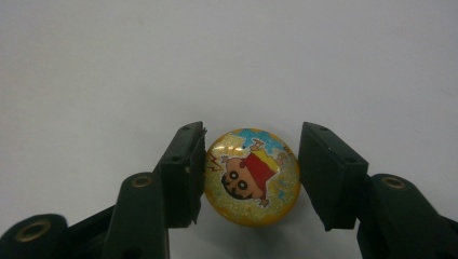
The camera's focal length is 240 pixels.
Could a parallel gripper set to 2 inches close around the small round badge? yes
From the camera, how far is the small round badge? 3 inches
